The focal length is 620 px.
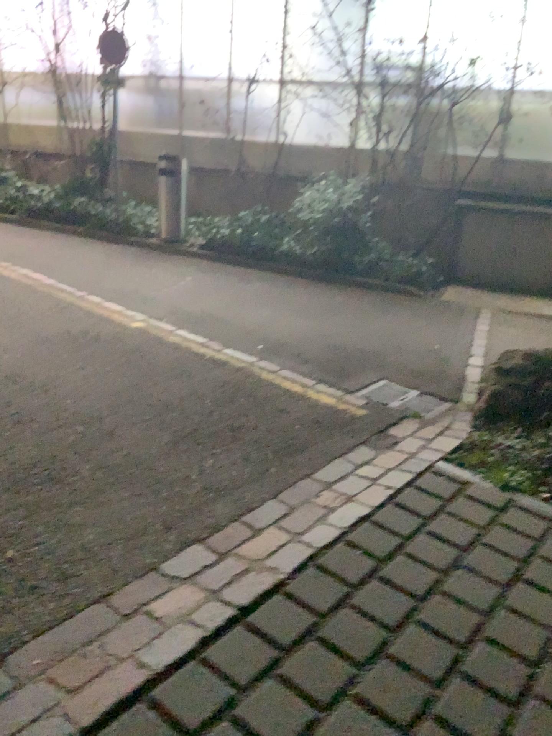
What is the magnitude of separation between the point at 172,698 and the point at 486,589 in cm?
118

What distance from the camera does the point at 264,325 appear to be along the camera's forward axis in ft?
16.1

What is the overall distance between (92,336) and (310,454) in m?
2.17

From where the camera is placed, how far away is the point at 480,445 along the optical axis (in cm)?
336

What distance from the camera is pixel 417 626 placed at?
200 centimetres

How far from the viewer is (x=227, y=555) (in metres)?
2.29

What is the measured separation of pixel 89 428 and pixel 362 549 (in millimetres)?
1536

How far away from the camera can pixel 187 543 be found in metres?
2.34

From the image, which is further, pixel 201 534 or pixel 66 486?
pixel 66 486

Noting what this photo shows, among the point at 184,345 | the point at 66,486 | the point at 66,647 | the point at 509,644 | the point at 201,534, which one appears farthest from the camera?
the point at 184,345

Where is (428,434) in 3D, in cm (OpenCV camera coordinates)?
(86, 42, 346)

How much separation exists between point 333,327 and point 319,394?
1.19 meters

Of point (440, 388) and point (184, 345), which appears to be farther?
point (184, 345)

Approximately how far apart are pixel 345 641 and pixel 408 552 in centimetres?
58

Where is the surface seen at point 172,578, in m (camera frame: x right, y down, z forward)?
(-0.35, 0.76, 2.13)

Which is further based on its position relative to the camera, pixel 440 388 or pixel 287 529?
pixel 440 388

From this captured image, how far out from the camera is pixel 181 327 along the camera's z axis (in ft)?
15.8

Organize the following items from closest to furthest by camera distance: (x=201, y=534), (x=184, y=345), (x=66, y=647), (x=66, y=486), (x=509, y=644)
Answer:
(x=66, y=647) < (x=509, y=644) < (x=201, y=534) < (x=66, y=486) < (x=184, y=345)

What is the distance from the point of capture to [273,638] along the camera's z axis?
1885mm

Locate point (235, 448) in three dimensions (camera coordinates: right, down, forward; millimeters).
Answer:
(-197, 447, 3104)

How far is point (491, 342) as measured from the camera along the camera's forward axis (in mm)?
4938

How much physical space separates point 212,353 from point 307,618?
2.57 metres

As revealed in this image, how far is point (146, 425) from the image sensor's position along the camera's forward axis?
3229 mm
